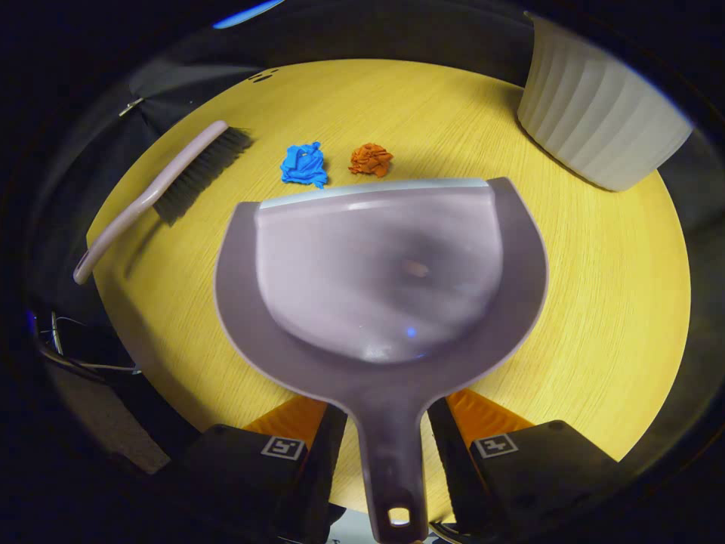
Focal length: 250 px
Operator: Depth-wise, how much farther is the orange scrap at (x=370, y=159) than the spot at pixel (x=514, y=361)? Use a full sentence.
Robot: Along the depth axis, the orange scrap at (x=370, y=159) lies beyond the spot at pixel (x=514, y=361) by 0.042 m.
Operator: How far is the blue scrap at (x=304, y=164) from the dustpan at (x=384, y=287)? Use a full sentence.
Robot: The blue scrap at (x=304, y=164) and the dustpan at (x=384, y=287) sit about 0.124 m from each other.
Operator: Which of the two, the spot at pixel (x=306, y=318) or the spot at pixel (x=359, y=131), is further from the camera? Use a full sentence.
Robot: Comparing the spot at pixel (x=306, y=318) with the spot at pixel (x=359, y=131), the object at greater depth is the spot at pixel (x=359, y=131).
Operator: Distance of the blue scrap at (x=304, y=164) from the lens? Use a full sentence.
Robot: The blue scrap at (x=304, y=164) appears at a camera distance of 0.169 m.
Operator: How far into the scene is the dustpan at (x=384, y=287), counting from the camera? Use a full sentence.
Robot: The dustpan at (x=384, y=287) appears at a camera distance of 0.148 m.
